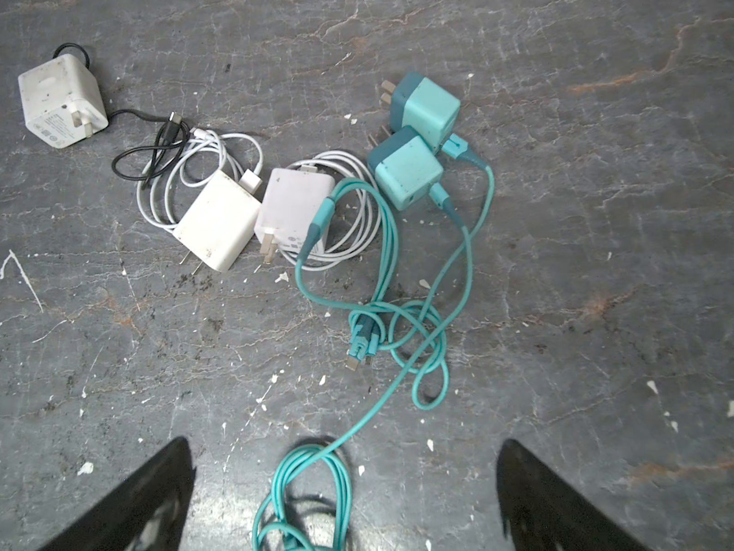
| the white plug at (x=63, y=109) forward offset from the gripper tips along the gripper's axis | 0.238m |
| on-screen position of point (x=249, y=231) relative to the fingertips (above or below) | above |
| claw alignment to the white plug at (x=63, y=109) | left 0.239m, up 0.088m |
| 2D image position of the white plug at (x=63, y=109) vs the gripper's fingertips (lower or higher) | higher |
